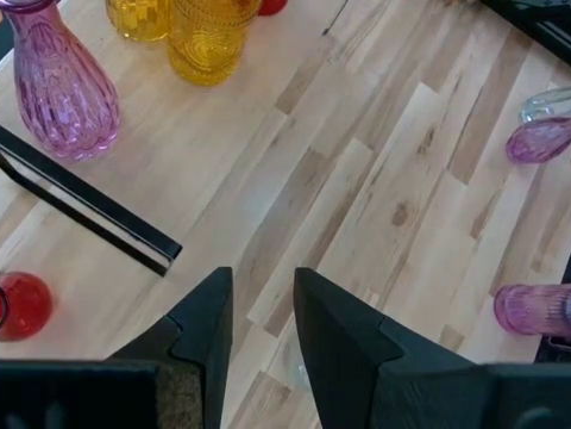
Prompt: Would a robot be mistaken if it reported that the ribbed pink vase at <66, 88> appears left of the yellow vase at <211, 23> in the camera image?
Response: no

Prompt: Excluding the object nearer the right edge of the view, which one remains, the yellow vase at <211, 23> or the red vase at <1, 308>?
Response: the red vase

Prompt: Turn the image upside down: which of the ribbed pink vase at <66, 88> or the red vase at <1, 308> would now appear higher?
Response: the red vase

